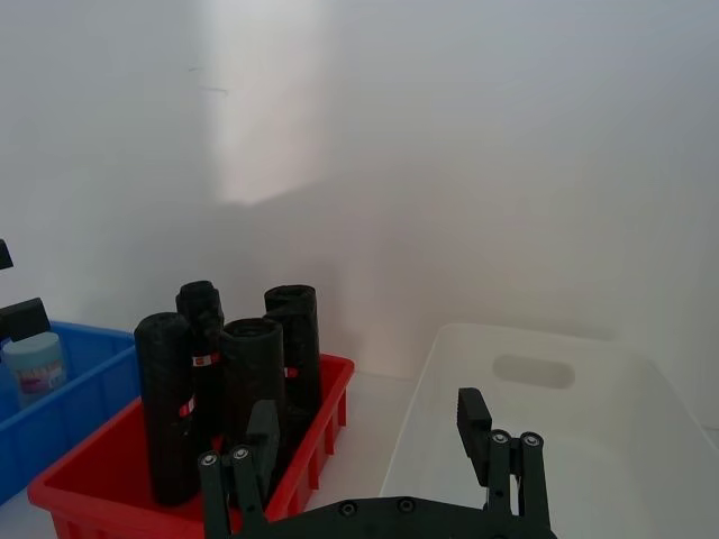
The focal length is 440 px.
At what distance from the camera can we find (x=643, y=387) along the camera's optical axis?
393mm

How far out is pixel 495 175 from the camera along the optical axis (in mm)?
465

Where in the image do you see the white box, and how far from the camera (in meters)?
[539,372], 0.452 meters

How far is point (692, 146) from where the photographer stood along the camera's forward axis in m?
0.407

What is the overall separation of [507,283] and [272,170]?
0.306m

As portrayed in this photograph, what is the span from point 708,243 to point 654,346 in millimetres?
120

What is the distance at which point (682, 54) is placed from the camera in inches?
15.28

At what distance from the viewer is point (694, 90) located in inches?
15.49

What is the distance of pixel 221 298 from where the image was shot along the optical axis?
61.2 cm

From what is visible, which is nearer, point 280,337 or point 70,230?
point 280,337

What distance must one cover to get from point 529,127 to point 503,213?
0.091m

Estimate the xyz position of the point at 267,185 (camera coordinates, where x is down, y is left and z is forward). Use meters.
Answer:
(-0.104, 0.110, 0.545)

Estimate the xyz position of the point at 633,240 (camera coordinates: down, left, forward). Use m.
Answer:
(-0.030, -0.280, 0.446)

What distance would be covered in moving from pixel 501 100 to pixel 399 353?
31.5 cm

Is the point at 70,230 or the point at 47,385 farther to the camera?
the point at 70,230

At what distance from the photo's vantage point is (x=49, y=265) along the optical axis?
2.252 ft

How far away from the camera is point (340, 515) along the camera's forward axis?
10.5cm

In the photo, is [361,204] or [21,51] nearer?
[361,204]
